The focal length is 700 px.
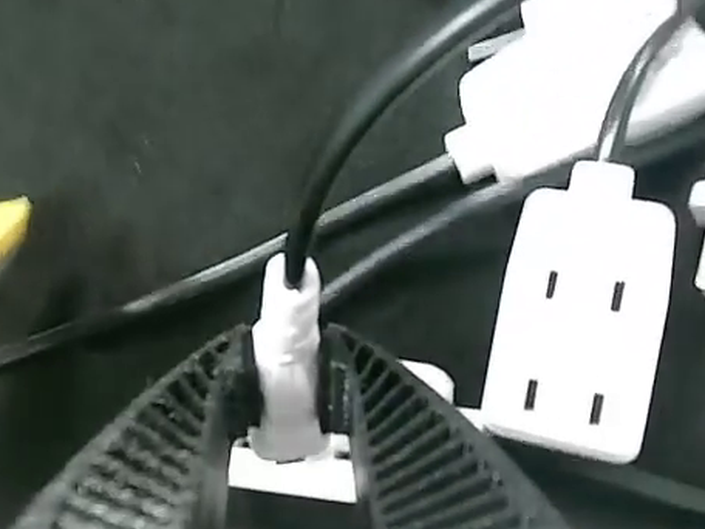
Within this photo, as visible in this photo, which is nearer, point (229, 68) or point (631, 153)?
point (631, 153)

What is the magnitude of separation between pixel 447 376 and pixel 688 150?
75 millimetres

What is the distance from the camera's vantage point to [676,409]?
146 mm

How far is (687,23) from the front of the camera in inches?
5.98

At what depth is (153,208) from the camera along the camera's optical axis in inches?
7.70

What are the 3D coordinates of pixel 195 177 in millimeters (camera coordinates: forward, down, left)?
(194, -24, 44)

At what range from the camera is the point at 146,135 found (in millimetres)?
203

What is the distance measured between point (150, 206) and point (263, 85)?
0.046m

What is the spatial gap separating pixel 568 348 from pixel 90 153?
0.148 m

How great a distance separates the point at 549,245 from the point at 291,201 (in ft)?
0.234

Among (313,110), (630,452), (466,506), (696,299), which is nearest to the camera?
(466,506)

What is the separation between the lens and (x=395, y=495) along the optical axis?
0.092m

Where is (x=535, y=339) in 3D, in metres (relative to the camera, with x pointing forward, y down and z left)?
(0.139, 0.015, -0.036)

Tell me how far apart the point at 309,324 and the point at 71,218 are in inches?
4.28

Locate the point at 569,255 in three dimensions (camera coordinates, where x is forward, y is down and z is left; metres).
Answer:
(0.140, -0.002, -0.043)

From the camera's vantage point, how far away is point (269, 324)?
0.412ft

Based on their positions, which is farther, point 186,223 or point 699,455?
point 186,223

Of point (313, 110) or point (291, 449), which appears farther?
point (313, 110)

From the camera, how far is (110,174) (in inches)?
8.00

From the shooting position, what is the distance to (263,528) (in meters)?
0.162

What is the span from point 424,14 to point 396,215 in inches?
2.25

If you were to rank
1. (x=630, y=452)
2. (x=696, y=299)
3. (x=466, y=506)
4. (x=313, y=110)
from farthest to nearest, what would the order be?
1. (x=313, y=110)
2. (x=696, y=299)
3. (x=630, y=452)
4. (x=466, y=506)

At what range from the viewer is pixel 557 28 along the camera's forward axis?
15.9 centimetres
